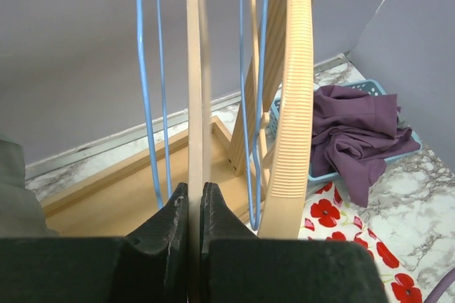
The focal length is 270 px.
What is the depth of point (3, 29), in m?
0.354
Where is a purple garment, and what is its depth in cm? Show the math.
Location: (359, 132)
Opposite edges: (362, 206), (368, 93)
Span in pixels = sqrt((368 - 362)^2 + (206 - 93)^2) = 113 px
True span: about 23.0 cm
Depth = focal length * true span / span in pixels = 270 * 23.0 / 113 = 55.0 cm
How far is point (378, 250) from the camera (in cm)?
57.1
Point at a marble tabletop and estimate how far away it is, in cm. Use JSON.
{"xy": [429, 190], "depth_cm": 64.8}
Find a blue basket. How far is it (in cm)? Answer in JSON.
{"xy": [367, 84], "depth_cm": 68.7}
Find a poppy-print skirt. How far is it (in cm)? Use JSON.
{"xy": [367, 237], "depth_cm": 58.2}
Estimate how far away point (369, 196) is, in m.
0.628
